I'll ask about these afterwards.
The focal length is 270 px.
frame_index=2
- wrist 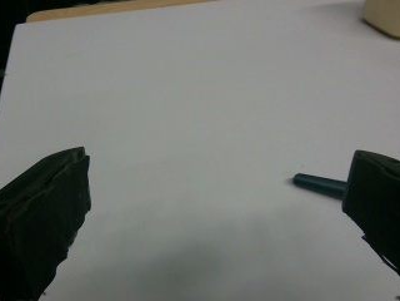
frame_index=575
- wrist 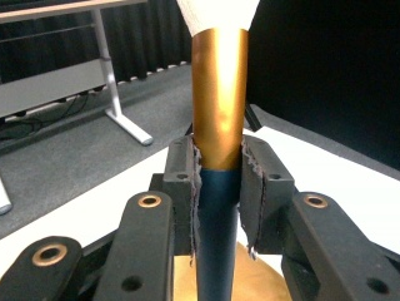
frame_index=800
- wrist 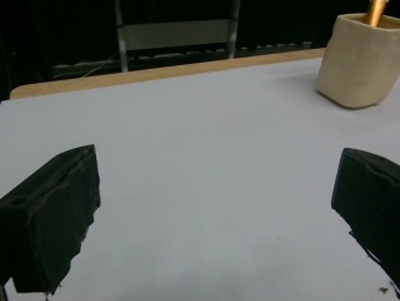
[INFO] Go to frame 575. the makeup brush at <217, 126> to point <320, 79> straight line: 50.3 inches.
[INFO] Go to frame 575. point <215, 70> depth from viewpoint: 3.5 inches.
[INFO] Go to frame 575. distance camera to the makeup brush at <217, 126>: 3.6 inches.
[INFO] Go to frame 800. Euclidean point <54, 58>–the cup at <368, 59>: 84.1 inches.
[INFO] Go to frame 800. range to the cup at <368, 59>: 13.7 inches.
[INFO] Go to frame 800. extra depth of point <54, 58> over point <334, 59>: 61.7 inches.
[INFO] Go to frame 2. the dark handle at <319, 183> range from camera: 7.3 inches.
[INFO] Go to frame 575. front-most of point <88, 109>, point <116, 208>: Point <116, 208>.
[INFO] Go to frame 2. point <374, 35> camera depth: 13.9 inches.
